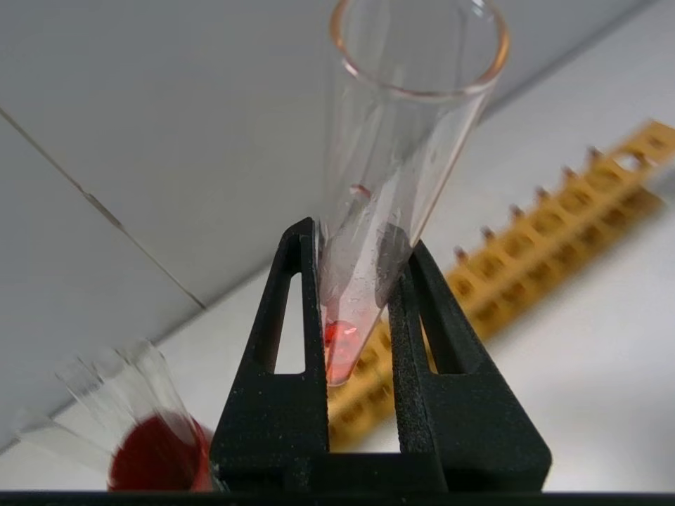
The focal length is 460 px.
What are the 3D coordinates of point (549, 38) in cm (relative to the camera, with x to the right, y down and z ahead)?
(24.6, -25.0, 53.9)

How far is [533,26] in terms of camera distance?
0.513 m

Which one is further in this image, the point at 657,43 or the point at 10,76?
the point at 657,43

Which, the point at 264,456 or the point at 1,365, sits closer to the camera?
the point at 264,456

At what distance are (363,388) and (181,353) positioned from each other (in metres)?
0.251

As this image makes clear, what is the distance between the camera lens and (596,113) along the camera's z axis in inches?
20.36

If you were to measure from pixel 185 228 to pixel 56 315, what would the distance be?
0.146 meters

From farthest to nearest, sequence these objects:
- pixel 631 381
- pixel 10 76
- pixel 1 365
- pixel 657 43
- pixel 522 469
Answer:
pixel 657 43
pixel 1 365
pixel 631 381
pixel 10 76
pixel 522 469

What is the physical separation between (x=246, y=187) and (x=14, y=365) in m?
0.286

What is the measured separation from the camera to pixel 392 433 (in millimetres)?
382

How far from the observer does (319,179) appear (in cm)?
48.2

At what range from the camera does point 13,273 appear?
1.200 ft

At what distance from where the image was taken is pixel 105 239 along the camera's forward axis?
392mm

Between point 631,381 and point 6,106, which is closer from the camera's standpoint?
point 6,106

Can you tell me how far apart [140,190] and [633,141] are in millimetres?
413

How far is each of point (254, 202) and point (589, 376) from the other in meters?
0.330

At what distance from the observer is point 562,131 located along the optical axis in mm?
516

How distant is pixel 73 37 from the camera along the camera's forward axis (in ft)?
0.956

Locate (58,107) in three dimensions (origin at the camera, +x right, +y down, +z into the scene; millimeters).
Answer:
(-201, -105, 311)

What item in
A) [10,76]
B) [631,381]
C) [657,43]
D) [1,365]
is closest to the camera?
[10,76]

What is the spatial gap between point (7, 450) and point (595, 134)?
72.9cm

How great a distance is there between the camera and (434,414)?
0.075 m

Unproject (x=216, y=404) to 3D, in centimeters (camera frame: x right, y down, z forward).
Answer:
(-12.0, 14.9, 44.0)
